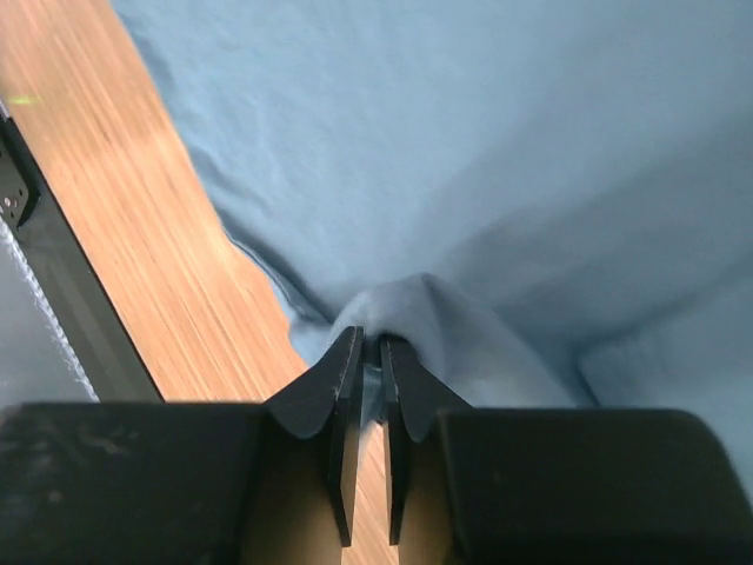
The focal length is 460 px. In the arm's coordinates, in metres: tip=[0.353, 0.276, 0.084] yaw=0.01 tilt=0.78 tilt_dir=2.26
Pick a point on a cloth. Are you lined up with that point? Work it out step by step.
Cloth: pixel (506, 185)
Going straight down, the gripper lands at: (369, 337)
Gap right in the picture: about 0.020 m
Gap up in the picture: about 0.045 m
Picture right, in the arm's axes = (cos(yaw), sin(yaw)) = (cos(0.01), sin(0.01)) = (1.000, 0.010)
Picture up, in the arm's axes = (-sin(yaw), cos(yaw)) = (-0.010, 1.000)
Move = gap right * picture right + gap up * picture up = 0.020 * (1.000, 0.010) + 0.045 * (-0.010, 1.000) = (0.020, 0.045) m
New position = tip + move = (0.353, 0.276) + (0.020, 0.045) = (0.373, 0.321) m
Distance to move = sqrt(0.020^2 + 0.045^2) = 0.049 m
Lined up (within 0.02 m)? 0.049 >= 0.02, so no
